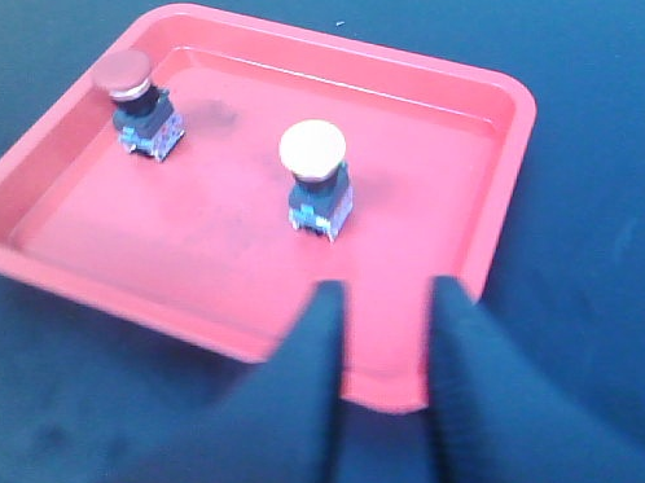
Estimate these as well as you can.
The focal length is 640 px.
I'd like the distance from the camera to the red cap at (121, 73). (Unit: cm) Roughly 41.6 centimetres from the viewpoint.
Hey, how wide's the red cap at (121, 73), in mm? 36 millimetres or so.
